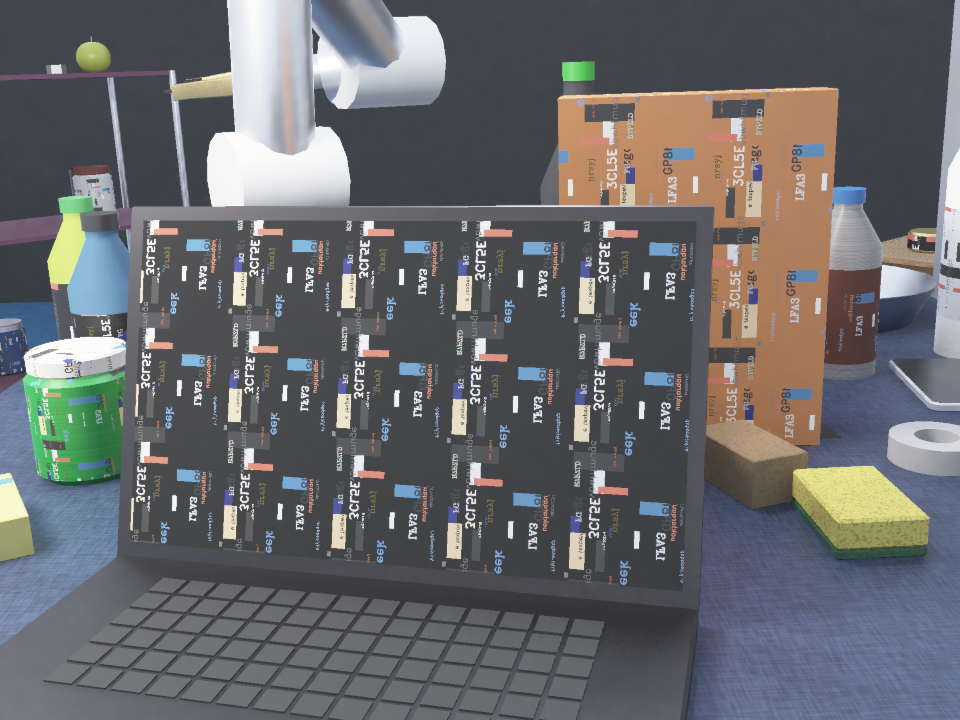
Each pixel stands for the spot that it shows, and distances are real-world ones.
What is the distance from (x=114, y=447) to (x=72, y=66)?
4.00 meters

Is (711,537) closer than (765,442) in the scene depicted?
Yes

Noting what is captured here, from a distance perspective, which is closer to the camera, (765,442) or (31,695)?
(31,695)

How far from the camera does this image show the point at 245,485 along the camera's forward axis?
25.15 inches

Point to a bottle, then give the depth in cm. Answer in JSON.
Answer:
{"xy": [852, 289], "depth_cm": 98.3}

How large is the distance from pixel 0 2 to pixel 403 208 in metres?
4.35

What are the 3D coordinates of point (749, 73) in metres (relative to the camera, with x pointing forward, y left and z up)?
(4.191, -1.071, 1.139)

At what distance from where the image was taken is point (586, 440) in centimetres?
58.6

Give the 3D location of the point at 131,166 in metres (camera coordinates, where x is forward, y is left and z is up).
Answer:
(4.430, 1.465, 0.813)

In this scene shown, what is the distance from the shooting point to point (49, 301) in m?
4.61

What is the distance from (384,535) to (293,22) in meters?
0.62

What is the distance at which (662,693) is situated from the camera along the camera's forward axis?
494 millimetres

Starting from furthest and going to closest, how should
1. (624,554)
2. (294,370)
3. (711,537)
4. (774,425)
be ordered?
(774,425) > (711,537) > (294,370) > (624,554)

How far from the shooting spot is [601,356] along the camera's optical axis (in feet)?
1.92

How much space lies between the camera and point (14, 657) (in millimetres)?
546

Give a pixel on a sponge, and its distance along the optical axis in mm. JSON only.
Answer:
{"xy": [859, 513], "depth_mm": 647}

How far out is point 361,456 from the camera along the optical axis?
62.0 cm

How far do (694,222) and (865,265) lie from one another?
0.47m

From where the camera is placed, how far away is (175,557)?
2.134 feet
